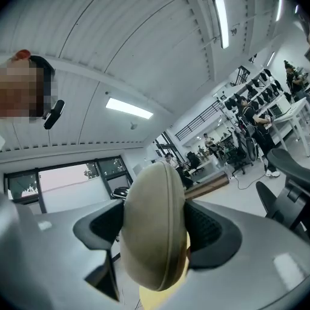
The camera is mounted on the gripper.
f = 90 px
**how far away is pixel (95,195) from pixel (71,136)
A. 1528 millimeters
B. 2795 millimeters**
A

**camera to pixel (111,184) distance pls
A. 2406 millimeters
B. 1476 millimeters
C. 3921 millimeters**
A

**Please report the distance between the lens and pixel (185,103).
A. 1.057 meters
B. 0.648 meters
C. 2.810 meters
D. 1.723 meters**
C

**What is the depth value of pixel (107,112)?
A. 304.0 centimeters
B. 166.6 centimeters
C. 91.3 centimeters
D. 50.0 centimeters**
B

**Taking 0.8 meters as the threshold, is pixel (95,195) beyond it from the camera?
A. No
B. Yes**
B

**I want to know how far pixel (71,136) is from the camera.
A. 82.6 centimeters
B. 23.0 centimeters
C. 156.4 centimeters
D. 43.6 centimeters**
C

